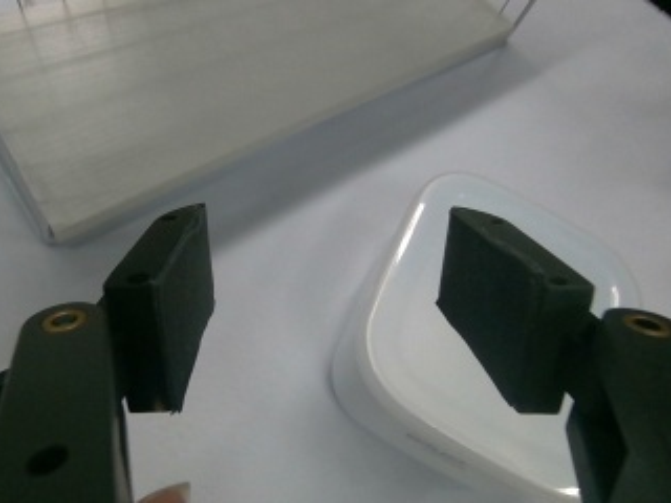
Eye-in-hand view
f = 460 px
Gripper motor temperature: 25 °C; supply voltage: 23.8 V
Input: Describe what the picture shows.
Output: Two black gripper jaws are seen above a white surface, with a glossy white rounded object by the right jaw and a flat greyish panel behind.
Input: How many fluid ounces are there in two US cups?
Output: There are 16 US fluid ounces in two US cups.
Input: Order the spot at pixel (663, 61) and the spot at pixel (89, 151) by distance to the camera: which is closest? Reply in plain English.
Output: Going with the spot at pixel (89, 151).
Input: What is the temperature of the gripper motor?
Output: The gripper motor is at 25 °C.
Input: What depth does the camera see the spot @ (422, 355) at? Reply in plain English.
Output: Somewhere near 0.17m.
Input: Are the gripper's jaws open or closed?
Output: Open
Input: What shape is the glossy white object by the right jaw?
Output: It is roughly a square with rounded corners.
